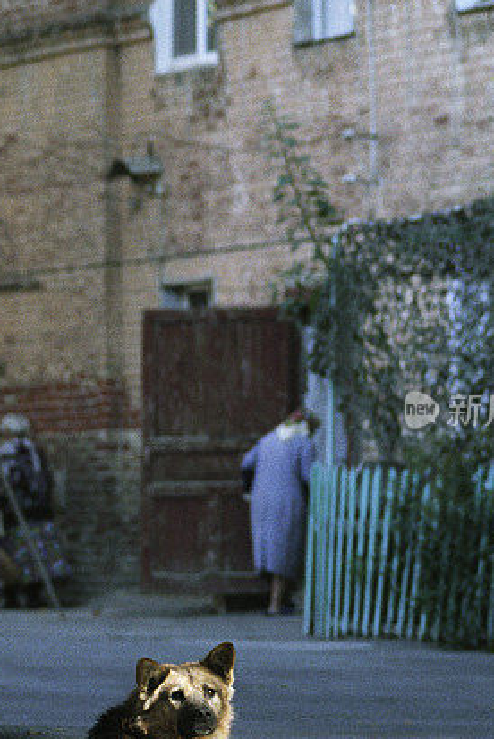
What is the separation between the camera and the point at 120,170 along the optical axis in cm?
2240

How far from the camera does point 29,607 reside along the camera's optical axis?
21422 mm

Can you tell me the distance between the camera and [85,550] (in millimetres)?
22690

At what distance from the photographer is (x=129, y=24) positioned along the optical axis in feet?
73.9

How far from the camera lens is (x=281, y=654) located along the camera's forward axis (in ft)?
49.9

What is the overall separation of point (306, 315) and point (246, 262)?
4.54ft

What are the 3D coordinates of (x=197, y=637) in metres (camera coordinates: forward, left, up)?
(16.30, 0.38, -2.06)

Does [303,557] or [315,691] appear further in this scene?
[303,557]

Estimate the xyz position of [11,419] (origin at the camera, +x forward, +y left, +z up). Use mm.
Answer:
(21876, 2425, -516)

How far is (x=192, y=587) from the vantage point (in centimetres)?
2005

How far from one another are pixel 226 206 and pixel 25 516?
12.3ft

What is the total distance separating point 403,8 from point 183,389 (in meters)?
4.16

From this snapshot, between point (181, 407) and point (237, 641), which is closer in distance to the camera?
point (237, 641)

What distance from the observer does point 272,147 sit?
2104 cm

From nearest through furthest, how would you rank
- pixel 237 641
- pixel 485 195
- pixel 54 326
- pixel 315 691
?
pixel 315 691 → pixel 237 641 → pixel 485 195 → pixel 54 326

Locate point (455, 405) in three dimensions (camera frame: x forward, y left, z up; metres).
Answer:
(16.48, -1.61, -0.28)

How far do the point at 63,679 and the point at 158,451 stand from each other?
715 centimetres

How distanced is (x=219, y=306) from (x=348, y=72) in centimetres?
258

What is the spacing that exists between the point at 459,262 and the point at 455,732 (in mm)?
6322

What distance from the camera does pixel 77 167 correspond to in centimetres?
2277

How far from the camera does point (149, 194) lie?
22336 mm

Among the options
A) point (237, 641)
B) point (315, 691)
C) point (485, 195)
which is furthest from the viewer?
point (485, 195)
